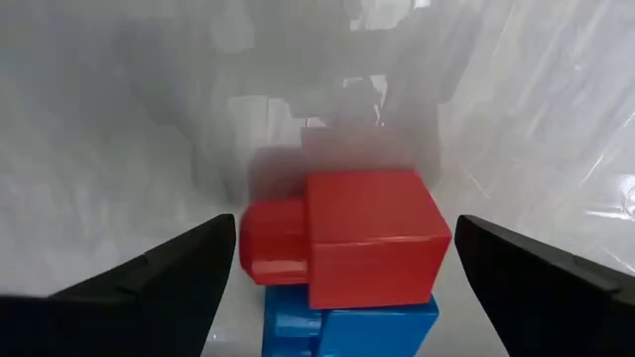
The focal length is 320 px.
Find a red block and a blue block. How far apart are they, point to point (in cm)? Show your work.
Red block: at (372, 238), depth ≈ 9.0 cm
Blue block: at (352, 322), depth ≈ 11.2 cm
Offset across the image ≈ 3.3 cm
Depth offset = 11.2 - 9.0 = 2.2 cm
Straight-line distance = √(offset across the image² + depth offset²) = √(3.3² + 2.2²) = 4.0 cm
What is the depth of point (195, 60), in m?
0.089
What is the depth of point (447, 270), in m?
0.147
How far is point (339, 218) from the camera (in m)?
0.096
